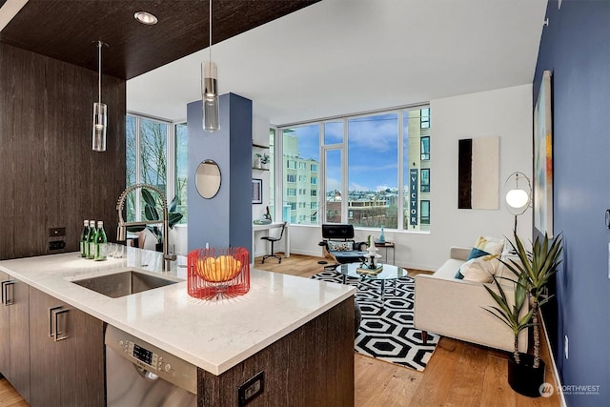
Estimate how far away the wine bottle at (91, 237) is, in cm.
216.4
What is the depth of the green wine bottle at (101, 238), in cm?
214.2
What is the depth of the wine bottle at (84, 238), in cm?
221.9
